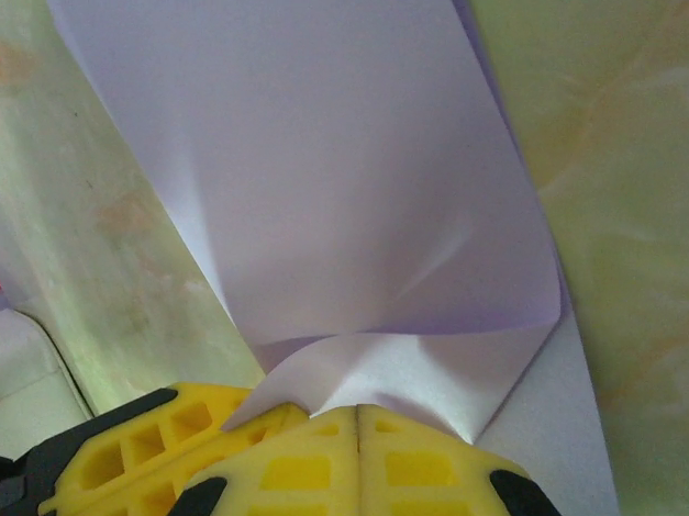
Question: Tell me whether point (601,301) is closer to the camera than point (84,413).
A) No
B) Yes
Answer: B) Yes

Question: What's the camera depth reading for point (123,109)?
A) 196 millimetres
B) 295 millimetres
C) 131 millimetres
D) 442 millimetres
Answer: C) 131 millimetres

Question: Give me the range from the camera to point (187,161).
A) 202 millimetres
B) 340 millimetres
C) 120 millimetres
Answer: C) 120 millimetres

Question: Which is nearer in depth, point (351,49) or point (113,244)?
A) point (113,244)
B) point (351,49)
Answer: B) point (351,49)

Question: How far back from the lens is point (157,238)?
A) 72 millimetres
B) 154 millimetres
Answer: B) 154 millimetres

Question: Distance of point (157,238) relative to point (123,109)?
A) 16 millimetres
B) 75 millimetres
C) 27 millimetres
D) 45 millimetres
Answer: D) 45 millimetres

